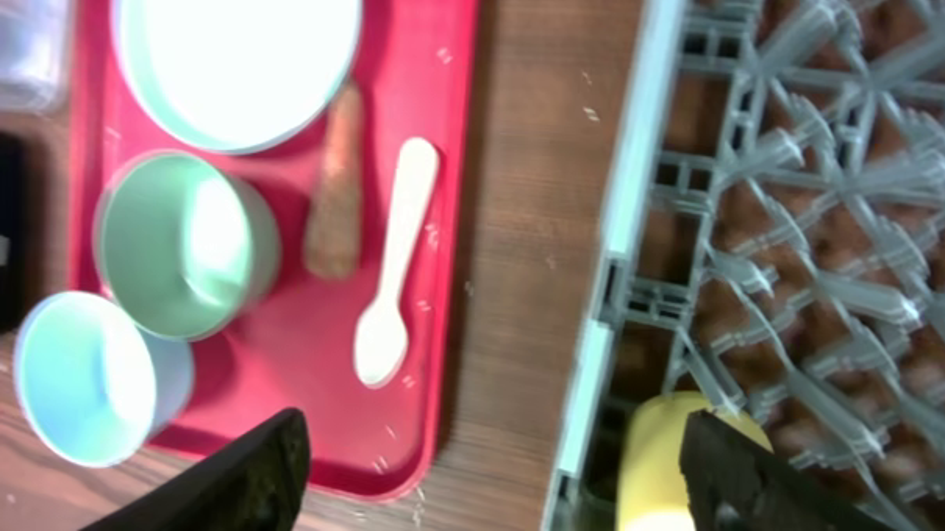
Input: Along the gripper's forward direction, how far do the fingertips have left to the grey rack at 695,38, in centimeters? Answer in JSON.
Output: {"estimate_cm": 22.5}
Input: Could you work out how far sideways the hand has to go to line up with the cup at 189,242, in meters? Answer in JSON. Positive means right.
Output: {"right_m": -0.224}
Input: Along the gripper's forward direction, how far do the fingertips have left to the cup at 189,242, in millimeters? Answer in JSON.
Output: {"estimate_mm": 261}
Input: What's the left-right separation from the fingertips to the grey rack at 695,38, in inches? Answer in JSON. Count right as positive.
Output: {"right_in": 4.2}
